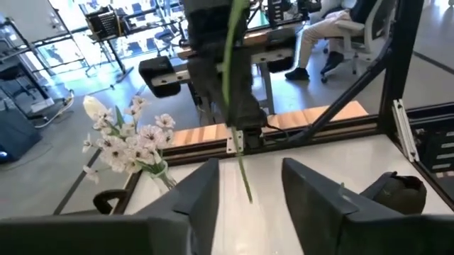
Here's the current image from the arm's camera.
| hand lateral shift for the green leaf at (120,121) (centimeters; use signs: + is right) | -19 |
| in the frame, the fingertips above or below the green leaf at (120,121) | below |
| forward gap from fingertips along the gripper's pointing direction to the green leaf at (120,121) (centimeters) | 26 |
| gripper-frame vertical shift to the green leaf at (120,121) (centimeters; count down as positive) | 6 |
